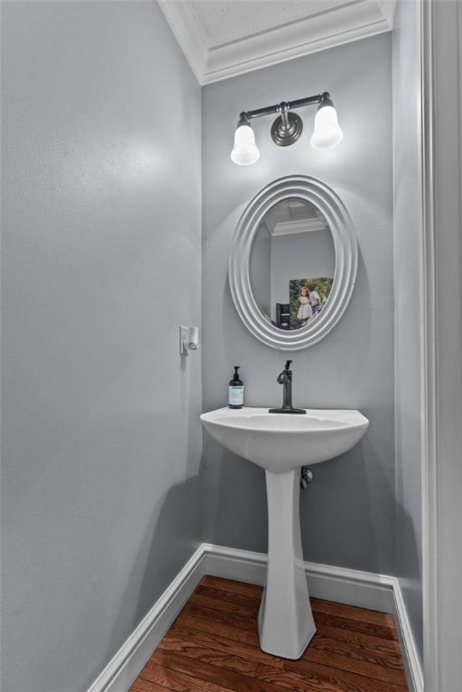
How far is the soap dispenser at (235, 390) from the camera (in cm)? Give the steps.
Edges: (236, 365), (236, 409)
Actual size: about 19.2 cm
Apparent size = 409 - 365 = 44 px
Focal length: about 370 px
Depth = focal length * actual size / apparent size = 370 * 19.2 / 44 = 161.5 cm
